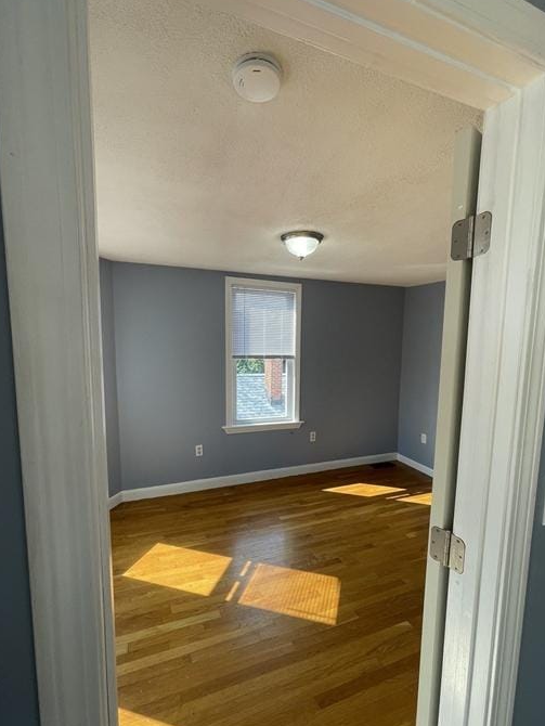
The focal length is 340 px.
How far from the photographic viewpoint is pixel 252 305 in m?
3.87

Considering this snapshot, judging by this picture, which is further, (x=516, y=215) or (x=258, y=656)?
(x=258, y=656)

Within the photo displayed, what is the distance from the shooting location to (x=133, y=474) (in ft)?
11.1

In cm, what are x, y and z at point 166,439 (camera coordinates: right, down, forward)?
(-110, 81, 351)

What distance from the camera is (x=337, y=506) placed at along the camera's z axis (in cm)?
334

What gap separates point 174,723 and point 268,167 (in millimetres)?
2399

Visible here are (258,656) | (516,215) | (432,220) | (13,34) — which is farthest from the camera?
(432,220)

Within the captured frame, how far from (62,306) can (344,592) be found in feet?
7.91

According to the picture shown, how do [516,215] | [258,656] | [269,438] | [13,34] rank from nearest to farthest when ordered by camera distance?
[13,34]
[516,215]
[258,656]
[269,438]

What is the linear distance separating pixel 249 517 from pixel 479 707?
2504 mm

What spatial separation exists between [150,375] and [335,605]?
255 cm

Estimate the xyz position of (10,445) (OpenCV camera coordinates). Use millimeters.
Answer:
(-310, 100, 401)

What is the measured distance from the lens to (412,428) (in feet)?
14.9

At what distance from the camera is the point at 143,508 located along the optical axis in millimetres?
3235

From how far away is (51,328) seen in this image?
411mm

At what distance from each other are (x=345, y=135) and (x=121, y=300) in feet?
8.63

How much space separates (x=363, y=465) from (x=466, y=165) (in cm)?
421

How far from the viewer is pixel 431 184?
1.74 m

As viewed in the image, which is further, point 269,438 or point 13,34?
point 269,438

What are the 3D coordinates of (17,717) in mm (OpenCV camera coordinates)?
(-321, 449, 405)

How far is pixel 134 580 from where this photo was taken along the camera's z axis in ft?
7.34

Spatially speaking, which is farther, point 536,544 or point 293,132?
point 293,132

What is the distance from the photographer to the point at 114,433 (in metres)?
3.27
